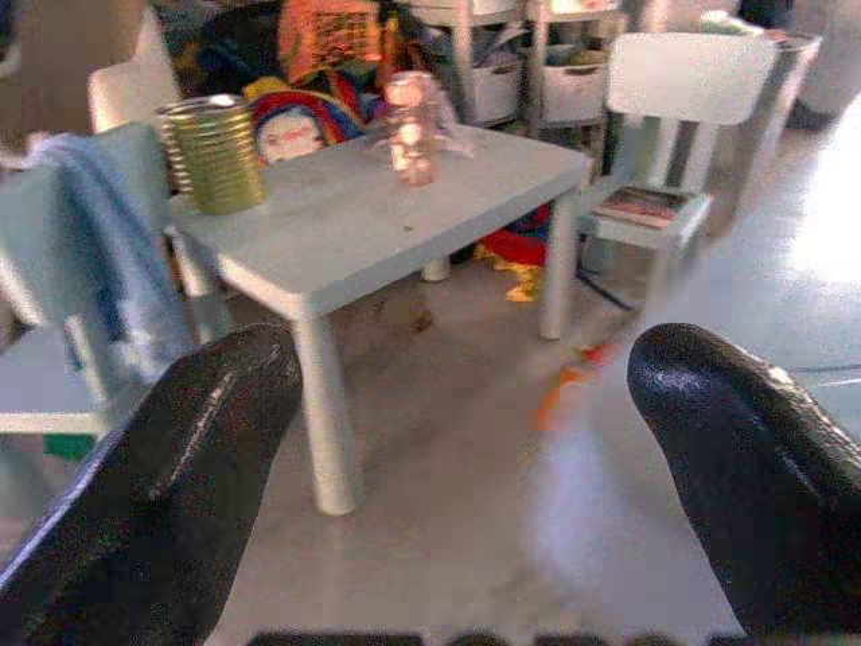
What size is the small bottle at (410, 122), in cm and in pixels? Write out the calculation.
Actual size ≈ 18.5 cm
Edges: (409, 71), (412, 183)
Size in pixels = √((412 − 409)² + (183 − 71)²) = 112 px
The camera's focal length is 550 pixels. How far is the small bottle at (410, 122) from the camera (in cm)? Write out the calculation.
Depth = focal length × actual size ÷ size in pixels = 550 × 18.5 ÷ 112 = 90.8 cm
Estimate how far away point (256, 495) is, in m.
0.08
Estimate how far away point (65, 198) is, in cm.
70.0
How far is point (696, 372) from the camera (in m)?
0.09
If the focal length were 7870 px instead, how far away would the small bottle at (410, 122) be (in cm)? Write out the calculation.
Depth = focal length × actual size ÷ size in pixels = 7870 × 18.5 ÷ 112 = 1300.0 cm
